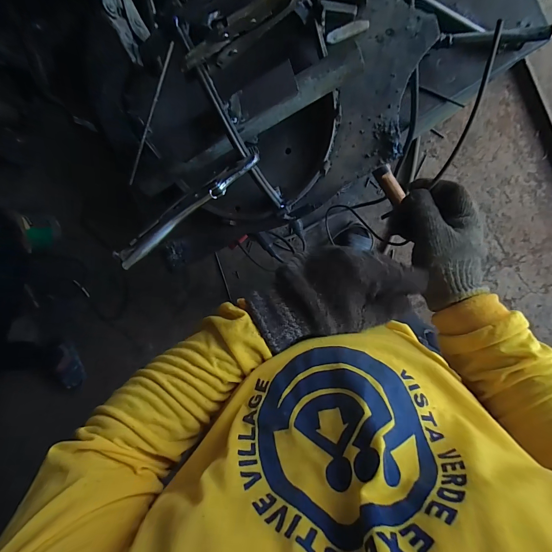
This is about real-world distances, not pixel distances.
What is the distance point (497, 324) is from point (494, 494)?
0.585 feet

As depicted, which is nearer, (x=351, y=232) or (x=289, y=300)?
(x=289, y=300)

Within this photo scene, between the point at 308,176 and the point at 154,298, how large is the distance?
1225 millimetres

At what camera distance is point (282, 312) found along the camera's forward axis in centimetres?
28.4

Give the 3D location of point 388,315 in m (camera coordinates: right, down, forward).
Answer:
(0.110, 0.039, 0.299)

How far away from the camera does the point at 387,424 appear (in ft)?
0.69

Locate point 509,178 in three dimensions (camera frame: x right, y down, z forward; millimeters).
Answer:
(816, -339, 1095)

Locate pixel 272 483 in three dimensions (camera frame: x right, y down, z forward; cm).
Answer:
(-0.3, 14.1, 20.3)

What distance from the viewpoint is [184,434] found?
271 mm

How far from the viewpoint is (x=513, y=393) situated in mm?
288

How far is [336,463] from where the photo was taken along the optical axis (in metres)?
0.20

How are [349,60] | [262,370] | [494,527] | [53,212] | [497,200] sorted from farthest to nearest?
[53,212]
[497,200]
[349,60]
[262,370]
[494,527]

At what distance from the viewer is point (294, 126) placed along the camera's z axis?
383 millimetres

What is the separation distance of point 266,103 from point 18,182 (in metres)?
1.51

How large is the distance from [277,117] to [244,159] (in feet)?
0.29

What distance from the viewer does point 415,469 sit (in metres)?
0.20

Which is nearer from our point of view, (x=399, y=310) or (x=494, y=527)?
(x=494, y=527)

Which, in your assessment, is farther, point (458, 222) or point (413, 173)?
point (413, 173)

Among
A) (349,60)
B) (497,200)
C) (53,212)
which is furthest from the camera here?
(53,212)

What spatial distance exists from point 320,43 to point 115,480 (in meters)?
0.47

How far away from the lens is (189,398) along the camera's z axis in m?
0.27

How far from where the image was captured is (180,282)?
138.1 cm

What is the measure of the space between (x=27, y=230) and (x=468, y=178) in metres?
1.70
